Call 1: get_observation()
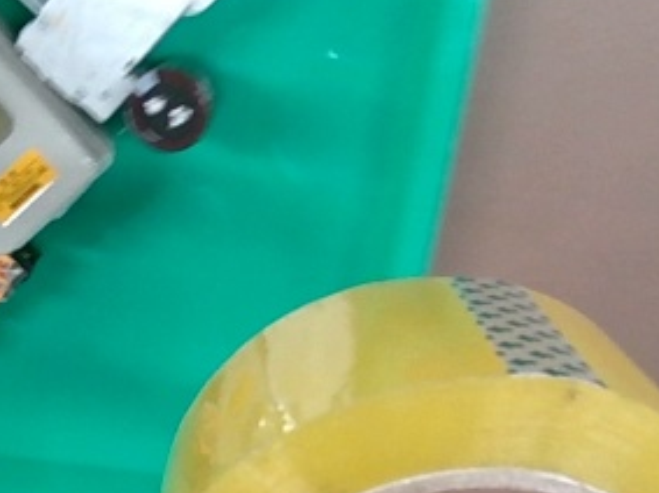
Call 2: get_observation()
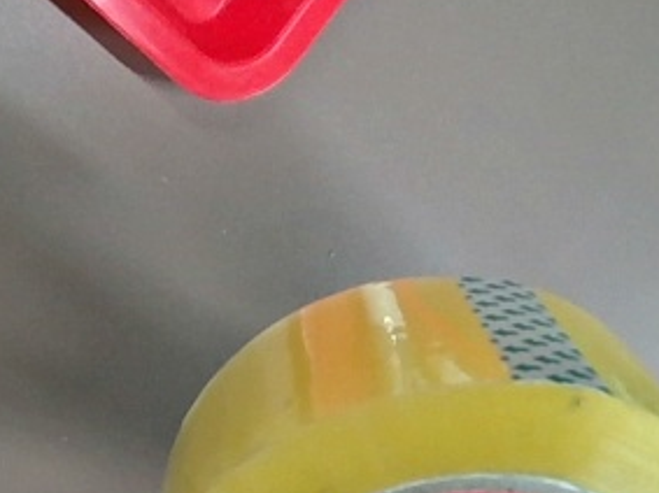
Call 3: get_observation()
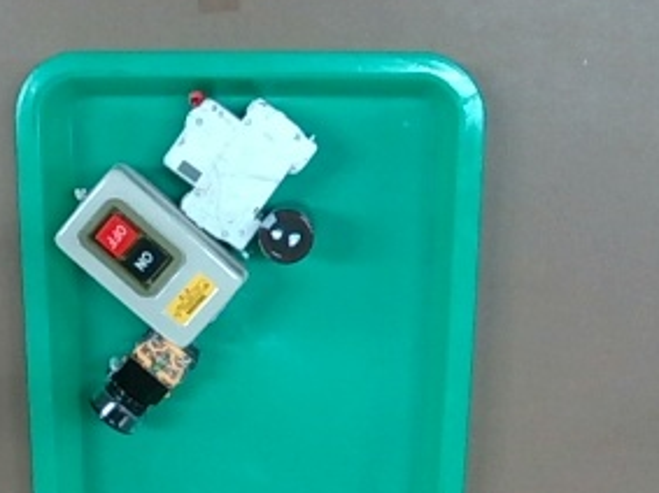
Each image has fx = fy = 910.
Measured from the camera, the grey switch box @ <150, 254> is 49.2 centimeters away.
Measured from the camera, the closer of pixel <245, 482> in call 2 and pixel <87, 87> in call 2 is pixel <245, 482> in call 2.
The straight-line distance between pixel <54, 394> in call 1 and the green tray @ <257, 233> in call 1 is 12.3 centimeters.
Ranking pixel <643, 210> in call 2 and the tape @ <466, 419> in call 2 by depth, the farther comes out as pixel <643, 210> in call 2.
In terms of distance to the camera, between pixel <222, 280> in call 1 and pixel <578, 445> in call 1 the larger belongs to pixel <222, 280> in call 1.
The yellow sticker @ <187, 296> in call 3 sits 49.7 centimeters from the camera.
